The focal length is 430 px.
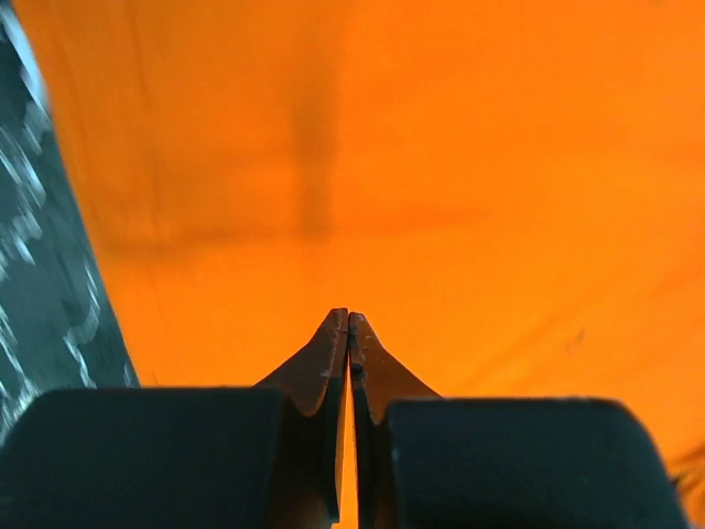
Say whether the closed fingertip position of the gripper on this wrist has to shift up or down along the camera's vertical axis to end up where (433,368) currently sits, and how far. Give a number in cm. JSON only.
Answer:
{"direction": "down", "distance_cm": 3.5}

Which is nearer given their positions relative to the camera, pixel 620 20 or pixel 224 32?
pixel 224 32

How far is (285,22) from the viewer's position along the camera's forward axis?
14.8cm

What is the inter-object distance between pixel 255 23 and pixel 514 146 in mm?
113

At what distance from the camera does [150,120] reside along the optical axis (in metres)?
0.154

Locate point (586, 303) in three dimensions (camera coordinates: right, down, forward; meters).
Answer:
(0.127, 0.019, 0.232)

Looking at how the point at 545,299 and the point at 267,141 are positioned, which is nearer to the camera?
the point at 267,141

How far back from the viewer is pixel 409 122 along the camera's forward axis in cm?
17.0

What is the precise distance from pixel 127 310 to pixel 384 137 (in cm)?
13.2

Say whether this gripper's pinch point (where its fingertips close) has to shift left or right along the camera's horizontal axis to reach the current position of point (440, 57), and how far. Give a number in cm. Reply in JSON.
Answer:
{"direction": "right", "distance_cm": 3.4}

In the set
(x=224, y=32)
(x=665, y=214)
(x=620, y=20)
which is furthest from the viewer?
(x=665, y=214)

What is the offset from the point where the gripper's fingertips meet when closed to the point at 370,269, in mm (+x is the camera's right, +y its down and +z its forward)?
(9, -19, 49)

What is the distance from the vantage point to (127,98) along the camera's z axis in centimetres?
14.9

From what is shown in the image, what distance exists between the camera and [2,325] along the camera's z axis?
17.8cm

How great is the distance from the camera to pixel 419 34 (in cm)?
15.6

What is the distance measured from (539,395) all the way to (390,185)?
167 mm

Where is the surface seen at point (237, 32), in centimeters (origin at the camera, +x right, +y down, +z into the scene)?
(-4.0, -8.1, 14.7)

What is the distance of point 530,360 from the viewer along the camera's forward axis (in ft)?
0.801

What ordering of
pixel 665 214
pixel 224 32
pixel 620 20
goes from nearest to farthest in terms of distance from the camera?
pixel 224 32 < pixel 620 20 < pixel 665 214

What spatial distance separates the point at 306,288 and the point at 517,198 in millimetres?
104

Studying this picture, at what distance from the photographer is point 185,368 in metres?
0.203

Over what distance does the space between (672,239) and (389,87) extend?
0.573ft

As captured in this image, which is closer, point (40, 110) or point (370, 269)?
point (40, 110)

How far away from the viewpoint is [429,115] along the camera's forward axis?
0.558ft

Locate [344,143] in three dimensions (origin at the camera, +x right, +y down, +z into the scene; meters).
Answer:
(-0.004, -0.049, 0.170)

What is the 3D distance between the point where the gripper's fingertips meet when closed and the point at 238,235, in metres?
0.065
